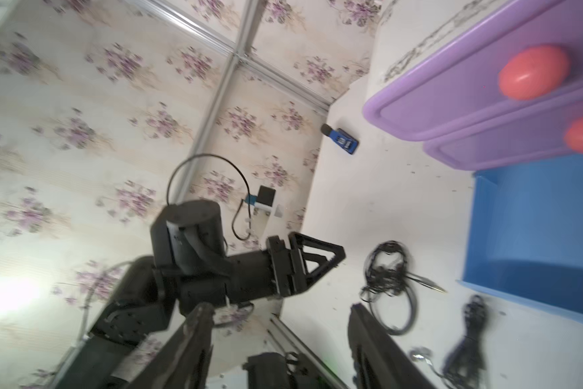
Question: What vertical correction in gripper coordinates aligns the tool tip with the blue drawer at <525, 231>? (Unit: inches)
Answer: Go 2.2 inches down.

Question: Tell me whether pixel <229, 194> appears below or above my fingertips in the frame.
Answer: In the frame, pixel <229, 194> is above the fingertips.

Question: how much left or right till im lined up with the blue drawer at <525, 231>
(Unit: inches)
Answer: 10.3 inches to the right, approximately.

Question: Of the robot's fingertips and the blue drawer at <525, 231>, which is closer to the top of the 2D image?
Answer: The blue drawer at <525, 231> is closer to the top edge than the robot's fingertips.

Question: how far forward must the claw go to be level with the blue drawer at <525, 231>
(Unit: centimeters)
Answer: Roughly 13.2 centimeters ahead of the tips.

